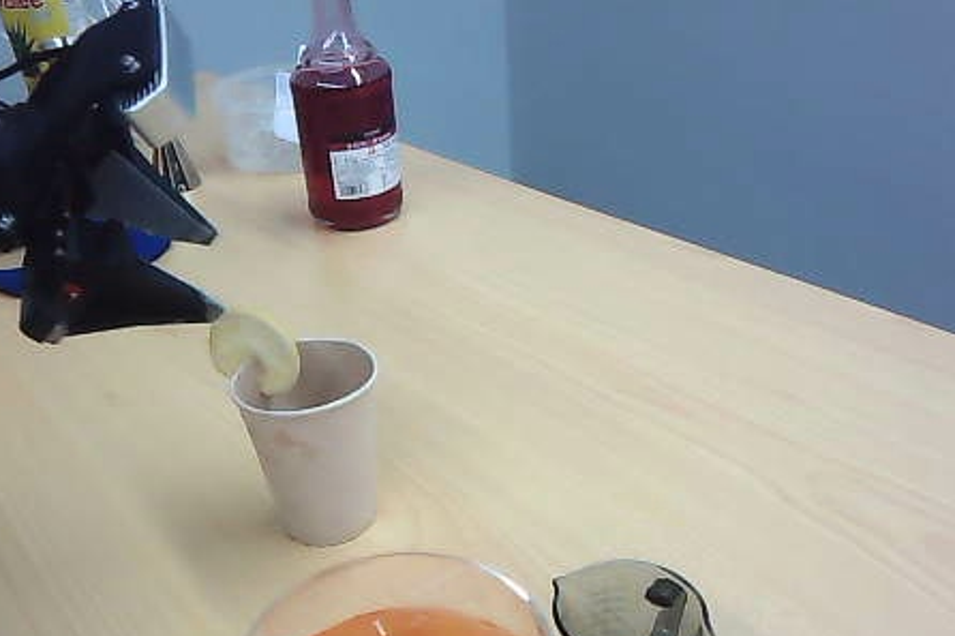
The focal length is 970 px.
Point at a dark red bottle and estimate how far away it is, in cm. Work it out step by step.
Location: (341, 80)
Edge pixels: (294, 72), (388, 64)
Apparent size = sqrt((388 - 294)**2 + (72 - 64)**2) = 94 px
Real size ~ 8.0 cm
Depth = focal length * real size / apparent size = 970 * 8.0 / 94 = 82.6 cm
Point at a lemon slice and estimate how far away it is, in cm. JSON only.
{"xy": [245, 337], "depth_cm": 50.6}
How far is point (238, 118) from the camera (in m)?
1.04
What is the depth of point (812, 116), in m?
1.71
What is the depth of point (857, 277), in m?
1.76
